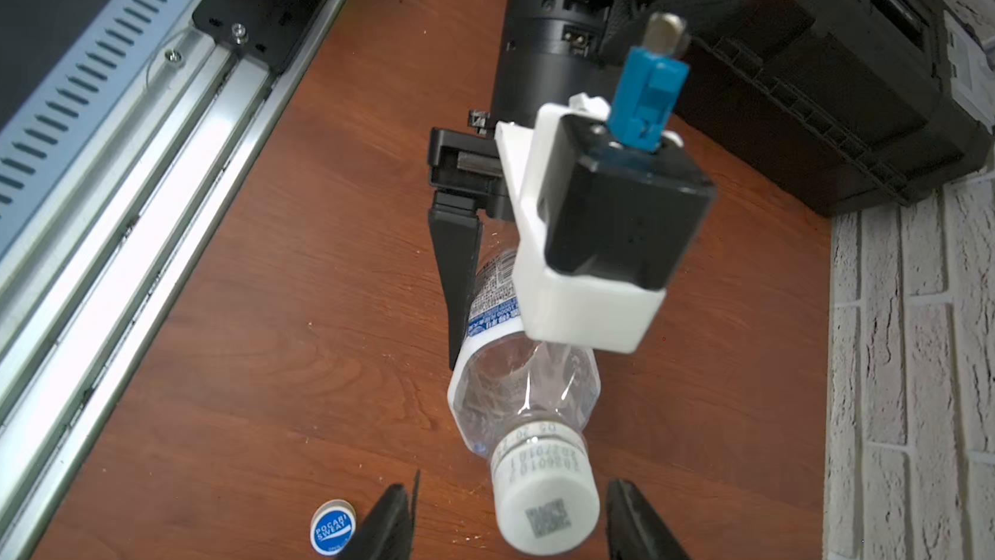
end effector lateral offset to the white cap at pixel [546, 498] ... Right: 0.8 centimetres
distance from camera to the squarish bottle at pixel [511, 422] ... 12.2 centimetres
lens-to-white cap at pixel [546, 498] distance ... 10.4 centimetres
